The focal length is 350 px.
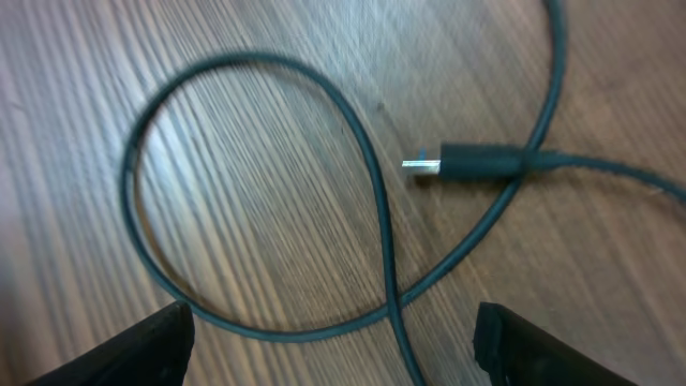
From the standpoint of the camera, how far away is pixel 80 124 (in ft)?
0.53

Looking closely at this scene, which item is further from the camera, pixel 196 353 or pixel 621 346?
pixel 196 353

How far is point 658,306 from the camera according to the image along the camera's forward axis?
0.377ft

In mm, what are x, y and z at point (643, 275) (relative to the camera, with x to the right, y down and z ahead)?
(102, 28, 116)

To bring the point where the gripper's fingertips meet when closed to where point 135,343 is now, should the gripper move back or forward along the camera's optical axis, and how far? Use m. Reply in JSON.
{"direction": "back", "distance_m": 0.026}

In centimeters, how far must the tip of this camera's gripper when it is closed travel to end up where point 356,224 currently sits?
4.6

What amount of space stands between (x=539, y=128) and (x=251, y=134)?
0.359 ft

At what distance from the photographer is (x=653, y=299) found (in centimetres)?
11.5

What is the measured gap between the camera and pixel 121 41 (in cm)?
15.7

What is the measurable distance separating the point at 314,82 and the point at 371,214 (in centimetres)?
5.7

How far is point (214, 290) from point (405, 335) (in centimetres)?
8.0

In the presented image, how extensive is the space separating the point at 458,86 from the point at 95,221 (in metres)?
0.17

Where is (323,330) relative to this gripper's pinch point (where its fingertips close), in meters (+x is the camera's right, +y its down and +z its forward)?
(-0.006, 0.019, 0.041)

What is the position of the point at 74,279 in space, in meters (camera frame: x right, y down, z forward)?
(-0.124, 0.041, 0.161)

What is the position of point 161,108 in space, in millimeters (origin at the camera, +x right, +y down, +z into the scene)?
(-79, -37, 152)

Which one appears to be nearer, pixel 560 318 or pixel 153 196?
pixel 560 318

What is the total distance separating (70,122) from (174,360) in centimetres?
13.8

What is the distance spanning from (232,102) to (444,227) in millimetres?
100

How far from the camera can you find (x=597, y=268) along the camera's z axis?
0.12 metres

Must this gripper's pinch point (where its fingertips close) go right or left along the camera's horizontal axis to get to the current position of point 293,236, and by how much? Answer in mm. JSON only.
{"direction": "left", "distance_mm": 19}

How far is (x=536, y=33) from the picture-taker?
0.12 meters

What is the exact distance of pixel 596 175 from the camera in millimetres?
119

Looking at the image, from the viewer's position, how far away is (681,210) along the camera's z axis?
11.4 cm

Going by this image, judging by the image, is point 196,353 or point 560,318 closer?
point 560,318

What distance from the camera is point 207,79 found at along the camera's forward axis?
148 mm
